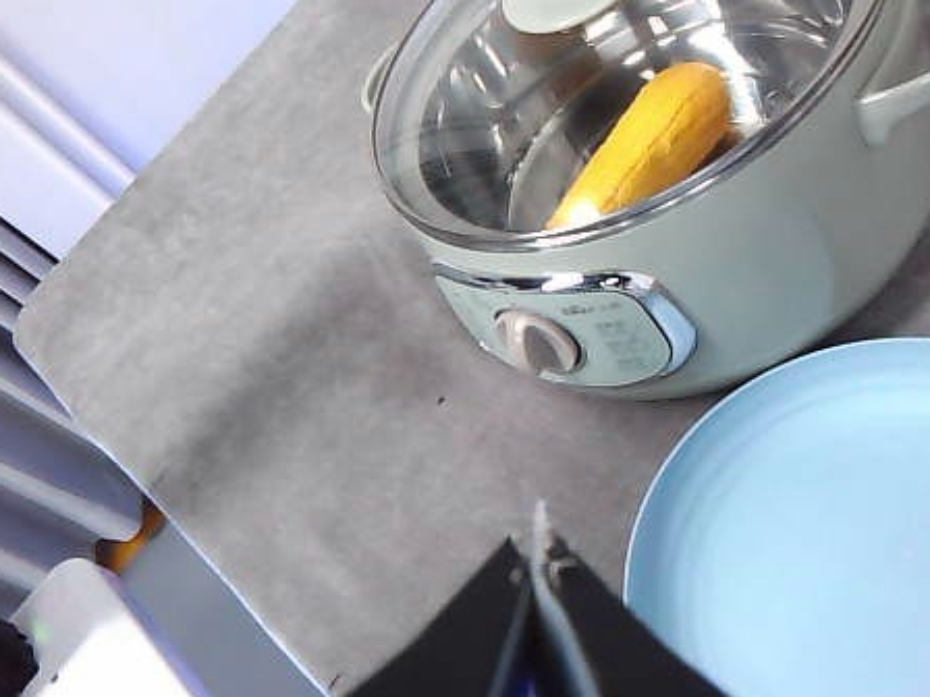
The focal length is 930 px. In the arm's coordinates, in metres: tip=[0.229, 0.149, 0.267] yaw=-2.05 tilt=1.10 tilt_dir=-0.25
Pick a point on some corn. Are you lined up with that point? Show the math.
Corn: pixel (673, 125)
Spot straight below the gripper: below the picture
Error right in the picture: about 0.001 m
Error up in the picture: about 0.299 m
Picture right, in the arm's axes = (cos(yaw), sin(yaw)) = (cos(-2.05), sin(-2.05)) = (-0.461, -0.887)
Picture up, in the arm's axes = (-sin(yaw), cos(yaw)) = (0.887, -0.461)
Move = error right * picture right + error up * picture up = 0.001 * (-0.461, -0.887) + 0.299 * (0.887, -0.461) = (0.265, -0.139) m
Goal = tip + move = (0.229, 0.149) + (0.265, -0.139) = (0.494, 0.010) m
Length of the move = sqrt(0.265^2 + (-0.139)^2) = 0.299 m
Lined up (within 0.02 m)? 0.299 >= 0.02, so no
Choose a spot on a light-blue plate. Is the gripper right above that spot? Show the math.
Light-blue plate: pixel (914, 544)
Spot straight below the gripper: below the picture
Error right in the picture: about 0.054 m
Error up in the picture: about 0.115 m
Picture right, in the arm's axes = (cos(yaw), sin(yaw)) = (cos(-2.05), sin(-2.05)) = (-0.461, -0.887)
Picture up, in the arm's axes = (-sin(yaw), cos(yaw)) = (0.887, -0.461)
Move = error right * picture right + error up * picture up = 0.054 * (-0.461, -0.887) + 0.115 * (0.887, -0.461) = (0.077, -0.101) m
Goal = tip + move = (0.229, 0.149) + (0.077, -0.101) = (0.306, 0.048) m
Length of the move = sqrt(0.077^2 + (-0.101)^2) = 0.127 m
Lined up (within 0.02 m)? 0.127 >= 0.02, so no
